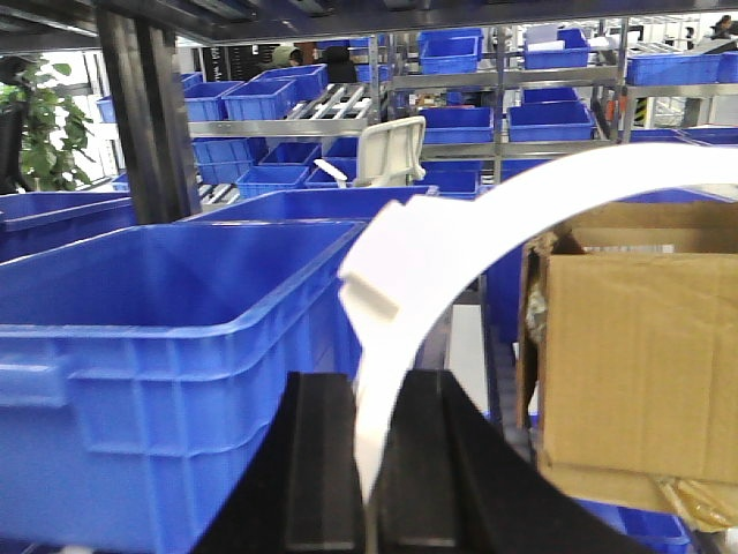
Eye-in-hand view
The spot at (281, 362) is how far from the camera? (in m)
0.406m
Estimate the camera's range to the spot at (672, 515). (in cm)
41.2cm
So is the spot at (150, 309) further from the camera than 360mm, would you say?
yes
